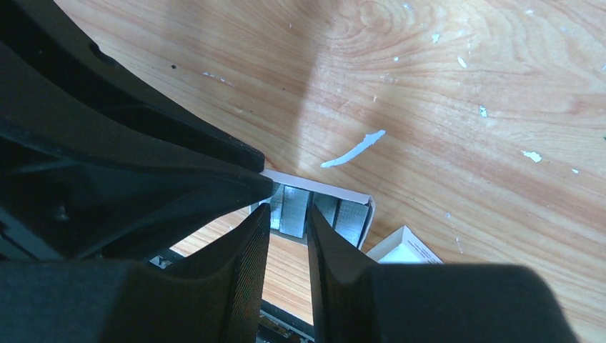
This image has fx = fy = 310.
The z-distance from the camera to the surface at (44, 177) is 8.3 cm.
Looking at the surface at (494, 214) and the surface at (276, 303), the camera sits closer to the surface at (494, 214).
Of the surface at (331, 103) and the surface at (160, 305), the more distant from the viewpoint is the surface at (331, 103).
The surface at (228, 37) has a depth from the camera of 14.5 cm.
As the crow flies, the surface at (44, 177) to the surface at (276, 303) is 14.2 cm.
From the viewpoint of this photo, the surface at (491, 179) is 12.8 cm away.
